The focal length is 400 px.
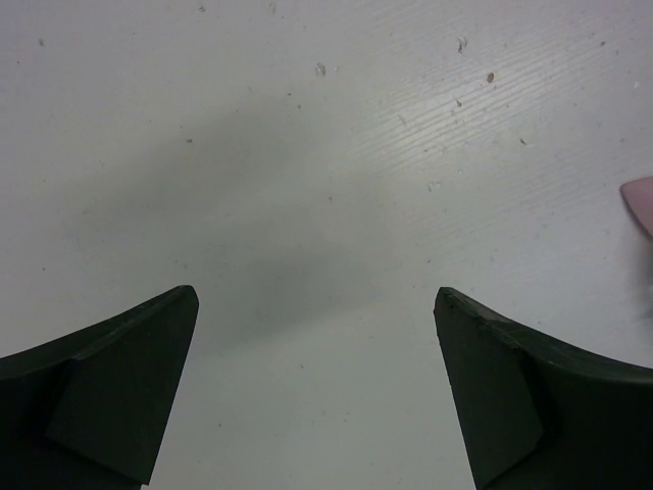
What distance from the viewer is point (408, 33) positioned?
0.246 m

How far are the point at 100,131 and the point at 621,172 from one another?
351 mm

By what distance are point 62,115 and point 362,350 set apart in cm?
26.6

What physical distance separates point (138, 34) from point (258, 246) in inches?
6.12

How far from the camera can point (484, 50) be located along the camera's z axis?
0.248 metres

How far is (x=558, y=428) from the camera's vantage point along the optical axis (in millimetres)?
69

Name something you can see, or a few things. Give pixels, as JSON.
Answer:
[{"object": "headband", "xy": [642, 201]}]

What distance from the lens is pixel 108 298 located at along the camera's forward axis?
296 millimetres

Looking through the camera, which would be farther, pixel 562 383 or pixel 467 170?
pixel 467 170

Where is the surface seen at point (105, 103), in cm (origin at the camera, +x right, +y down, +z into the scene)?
(-14.8, -9.7, 26.1)

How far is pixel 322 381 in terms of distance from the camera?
0.311 metres

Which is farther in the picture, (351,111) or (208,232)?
(208,232)

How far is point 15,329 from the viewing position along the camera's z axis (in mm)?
305

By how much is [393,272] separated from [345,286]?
0.036m

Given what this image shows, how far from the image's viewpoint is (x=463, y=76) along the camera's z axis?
252mm

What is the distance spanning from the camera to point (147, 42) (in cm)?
25.1

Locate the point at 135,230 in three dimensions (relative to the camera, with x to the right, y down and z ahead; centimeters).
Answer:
(-13.8, -1.4, 28.2)

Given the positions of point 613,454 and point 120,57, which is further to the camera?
point 120,57
